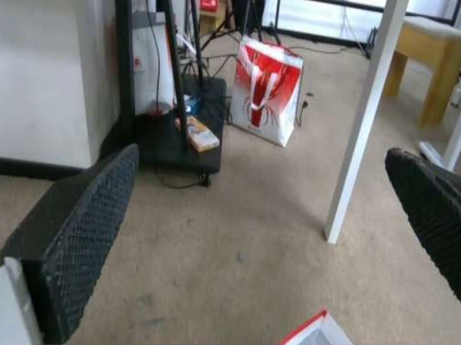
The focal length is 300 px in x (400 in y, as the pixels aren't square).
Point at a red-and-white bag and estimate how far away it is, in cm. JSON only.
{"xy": [266, 89], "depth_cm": 128.7}
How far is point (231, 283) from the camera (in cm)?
81.2
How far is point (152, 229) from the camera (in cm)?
90.7
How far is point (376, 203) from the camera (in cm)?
115.1
